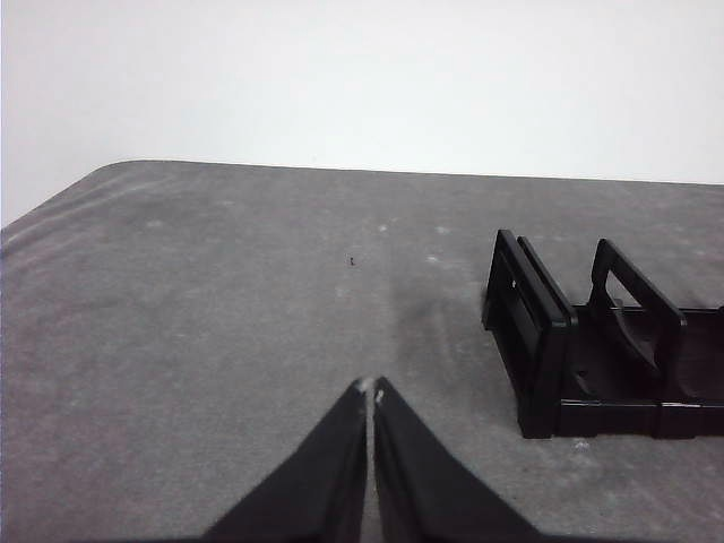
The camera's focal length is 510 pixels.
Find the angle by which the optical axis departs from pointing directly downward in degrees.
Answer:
61 degrees
